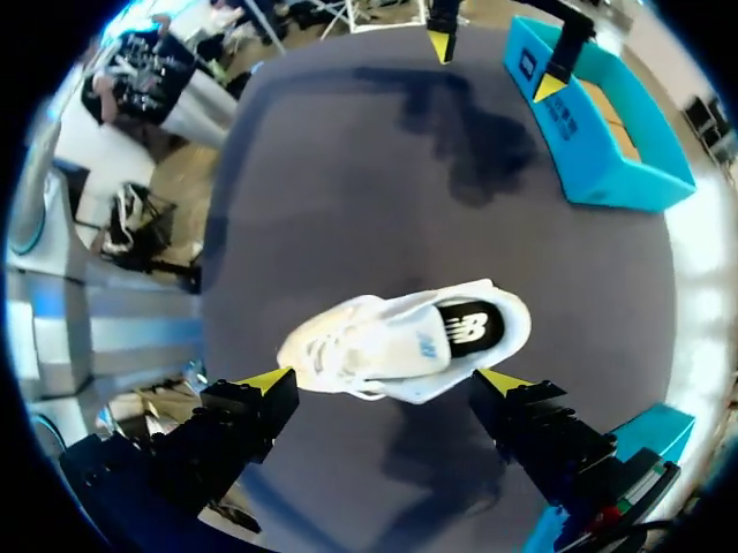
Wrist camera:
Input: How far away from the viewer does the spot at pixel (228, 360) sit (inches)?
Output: 13.5 in
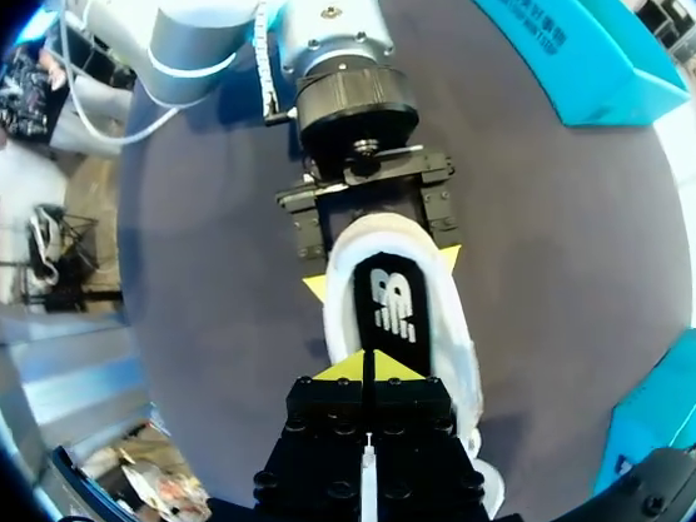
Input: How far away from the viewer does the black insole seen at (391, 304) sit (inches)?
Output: 7.8 in
